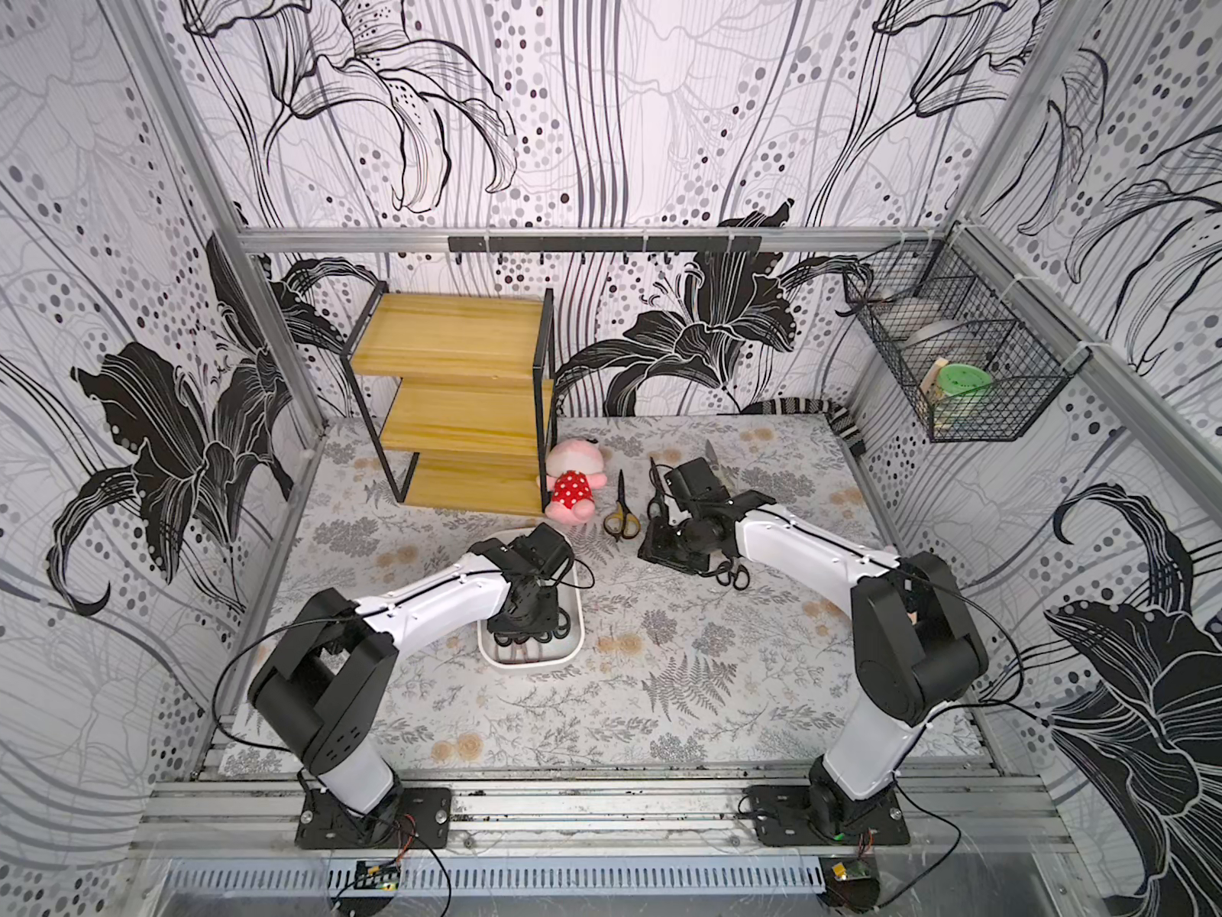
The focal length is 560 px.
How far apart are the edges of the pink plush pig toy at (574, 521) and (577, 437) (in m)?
0.166
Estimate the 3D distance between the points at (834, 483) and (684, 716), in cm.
58.1
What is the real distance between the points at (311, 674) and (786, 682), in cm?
70.6
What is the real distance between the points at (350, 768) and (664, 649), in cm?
51.5
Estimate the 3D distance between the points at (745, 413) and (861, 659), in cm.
81.3
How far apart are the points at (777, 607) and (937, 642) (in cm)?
45.9
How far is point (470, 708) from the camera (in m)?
0.853
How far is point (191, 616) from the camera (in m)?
0.864
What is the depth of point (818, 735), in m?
0.821
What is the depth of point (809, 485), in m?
1.124
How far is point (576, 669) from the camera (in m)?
0.887
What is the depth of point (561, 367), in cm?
118.2
